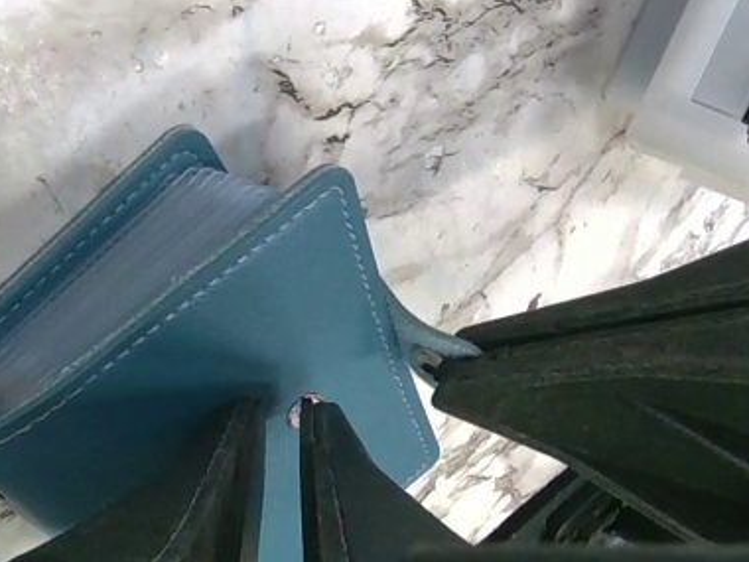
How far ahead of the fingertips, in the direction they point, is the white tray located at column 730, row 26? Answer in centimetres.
11

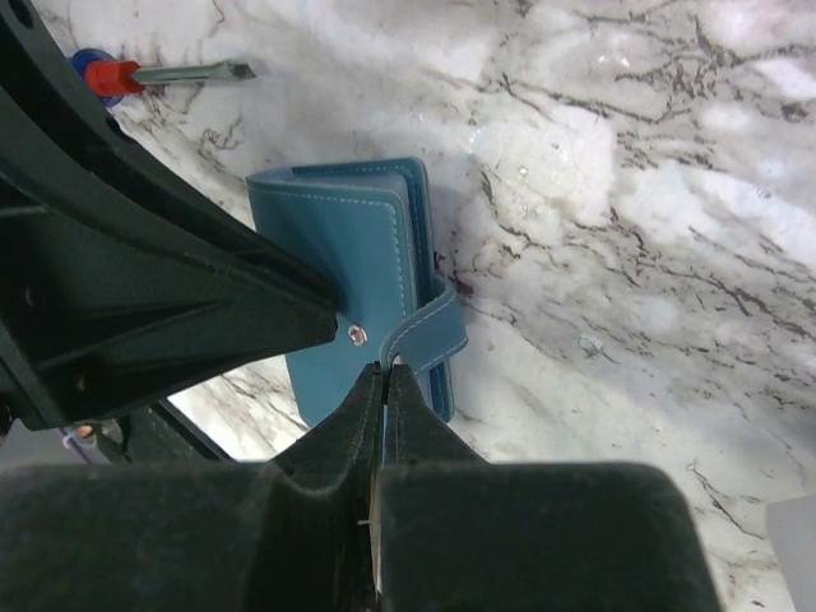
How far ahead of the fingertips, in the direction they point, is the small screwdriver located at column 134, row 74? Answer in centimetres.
13

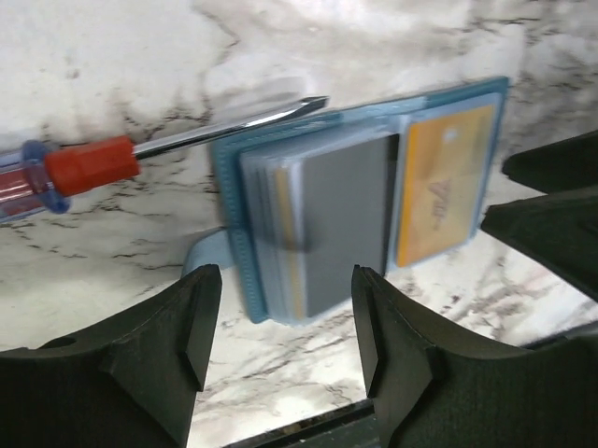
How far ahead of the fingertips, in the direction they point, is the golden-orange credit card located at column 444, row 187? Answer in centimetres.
6

